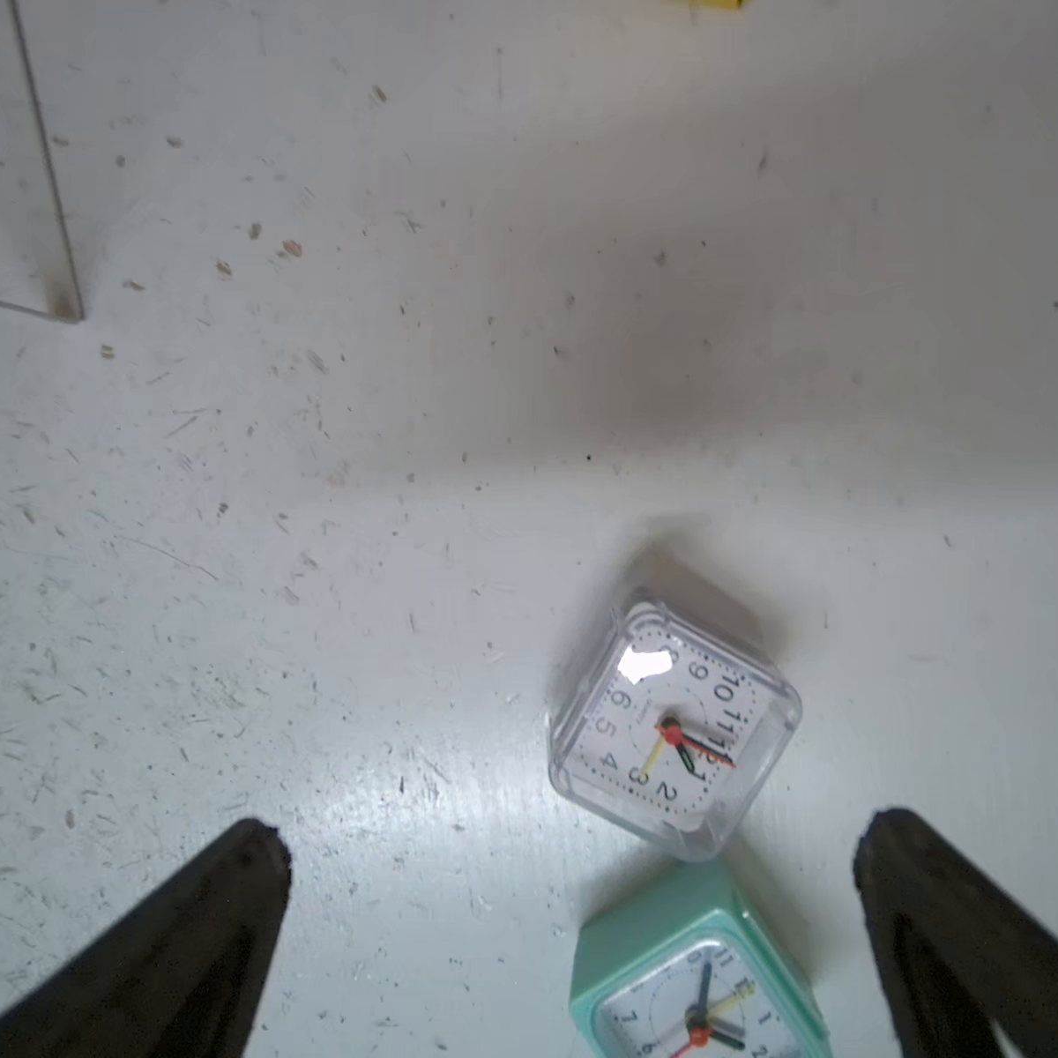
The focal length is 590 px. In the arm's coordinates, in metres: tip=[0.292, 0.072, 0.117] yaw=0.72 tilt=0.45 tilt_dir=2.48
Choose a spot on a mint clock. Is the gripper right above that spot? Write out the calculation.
Mint clock: pixel (700, 972)
Going straight down, the gripper lands at: (590, 691)
Gap right in the image ≈ 0.035 m
Gap up in the image ≈ -0.086 m
Image right, in the arm's axes = (cos(yaw), sin(yaw)) = (cos(0.72), sin(0.72)) = (0.752, 0.659)
Image up, in the arm's axes = (-sin(yaw), cos(yaw)) = (-0.659, 0.752)
Move = gap right × image right + gap up × image up = 0.035 × (0.752, 0.659) + (-0.086) × (-0.659, 0.752) = (0.083, -0.042) m
Target = tip + move = (0.292, 0.072) + (0.083, -0.042) = (0.375, 0.030) m
Length of the move = √(0.083² + (-0.042)²) = 0.093 m
Lined up (within 0.02 m)? 0.093 ≥ 0.02, so no
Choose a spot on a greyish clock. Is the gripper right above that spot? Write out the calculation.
Greyish clock: pixel (676, 723)
Going straight down, the gripper lands at: (590, 691)
Gap right in the image ≈ 0.026 m
Gap up in the image ≈ -0.010 m
Image right, in the arm's axes = (cos(yaw), sin(yaw)) = (cos(0.72), sin(0.72)) = (0.752, 0.659)
Image up, in the arm's axes = (-sin(yaw), cos(yaw)) = (-0.659, 0.752)
Move = gap right × image right + gap up × image up = 0.026 × (0.752, 0.659) + (-0.010) × (-0.659, 0.752) = (0.026, 0.010) m
Target = tip + move = (0.292, 0.072) + (0.026, 0.010) = (0.318, 0.082) m
Length of the move = √(0.026² + 0.010²) = 0.028 m
Lined up (within 0.02 m)? 0.028 ≥ 0.02, so no
